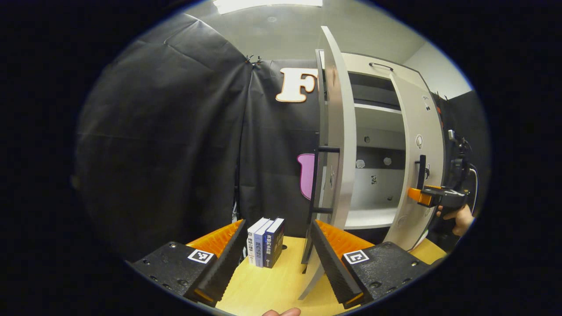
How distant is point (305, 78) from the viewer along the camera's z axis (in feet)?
2.402

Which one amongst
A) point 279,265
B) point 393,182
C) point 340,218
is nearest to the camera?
point 340,218

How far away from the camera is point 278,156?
0.790m

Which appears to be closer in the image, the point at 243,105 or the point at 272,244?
the point at 272,244

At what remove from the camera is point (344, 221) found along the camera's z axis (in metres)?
0.140

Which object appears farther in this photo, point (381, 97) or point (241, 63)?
point (241, 63)

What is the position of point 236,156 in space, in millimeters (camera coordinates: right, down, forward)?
(-233, -27, 728)

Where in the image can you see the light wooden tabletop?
[268,285]

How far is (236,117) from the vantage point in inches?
28.01

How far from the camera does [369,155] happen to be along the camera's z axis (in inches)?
24.01

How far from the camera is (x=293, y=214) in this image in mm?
779

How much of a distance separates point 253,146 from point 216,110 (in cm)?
30.3

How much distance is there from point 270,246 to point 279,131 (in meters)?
0.661

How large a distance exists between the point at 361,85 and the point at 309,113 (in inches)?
13.97

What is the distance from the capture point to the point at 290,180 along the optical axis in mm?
779

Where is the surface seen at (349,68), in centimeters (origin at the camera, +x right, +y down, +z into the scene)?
(25.5, -38.7, 36.4)

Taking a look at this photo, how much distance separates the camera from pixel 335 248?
0.263 ft

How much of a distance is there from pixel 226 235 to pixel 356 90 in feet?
2.384
